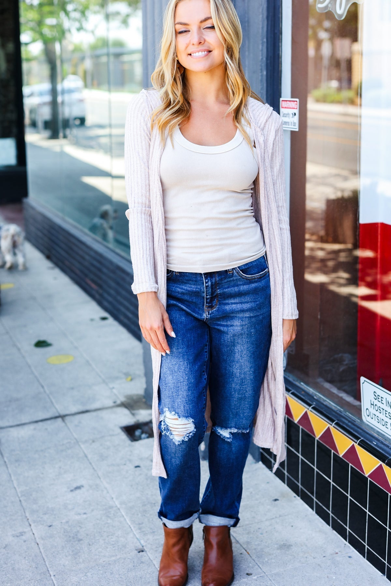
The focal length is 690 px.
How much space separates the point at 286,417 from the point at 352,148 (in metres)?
1.49

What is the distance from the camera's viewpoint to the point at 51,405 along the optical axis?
4445 mm

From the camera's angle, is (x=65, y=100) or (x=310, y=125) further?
(x=65, y=100)

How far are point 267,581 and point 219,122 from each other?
182cm

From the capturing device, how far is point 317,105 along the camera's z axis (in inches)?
207

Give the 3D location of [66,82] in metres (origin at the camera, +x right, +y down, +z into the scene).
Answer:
(-1.44, -2.37, 7.70)

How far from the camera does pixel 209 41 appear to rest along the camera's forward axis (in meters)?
2.32

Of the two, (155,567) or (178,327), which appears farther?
(155,567)

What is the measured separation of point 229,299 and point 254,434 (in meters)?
0.68

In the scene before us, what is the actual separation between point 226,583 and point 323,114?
13.3ft

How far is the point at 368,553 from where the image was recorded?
289 centimetres

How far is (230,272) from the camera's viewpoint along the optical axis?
2.43 metres

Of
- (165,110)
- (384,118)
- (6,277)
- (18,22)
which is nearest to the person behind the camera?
(165,110)

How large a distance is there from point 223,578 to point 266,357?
0.90 m

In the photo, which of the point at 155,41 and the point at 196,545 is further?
the point at 155,41

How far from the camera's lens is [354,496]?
2.93 metres

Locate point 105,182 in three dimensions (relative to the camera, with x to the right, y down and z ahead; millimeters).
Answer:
(-862, -1059, 6570)

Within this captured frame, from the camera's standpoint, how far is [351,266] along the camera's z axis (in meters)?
3.84

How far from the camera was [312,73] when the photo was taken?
465 cm

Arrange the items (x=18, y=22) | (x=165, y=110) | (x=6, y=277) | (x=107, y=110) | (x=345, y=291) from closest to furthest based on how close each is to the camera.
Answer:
1. (x=165, y=110)
2. (x=345, y=291)
3. (x=107, y=110)
4. (x=6, y=277)
5. (x=18, y=22)

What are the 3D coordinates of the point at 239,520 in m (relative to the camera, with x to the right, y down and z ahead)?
(0.20, 1.04, 3.12)

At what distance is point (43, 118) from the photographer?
30.1 feet

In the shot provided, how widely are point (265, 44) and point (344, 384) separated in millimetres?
1664
